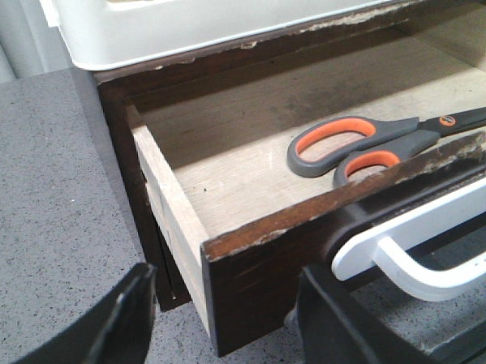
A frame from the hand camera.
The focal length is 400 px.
Question: does the gripper need to shift right to line up with the scissors at (356, 146)
Write 1 for yes and 0 for no.
Answer: 1

Question: In the direction the gripper is pointing, how far off is the scissors at (356, 146)?
Answer: Something like 17.0 cm.

Question: For the fingertips, which is closer: the white plastic box at (211, 23) or the drawer at (246, 276)?
Answer: The drawer is the nearer one.

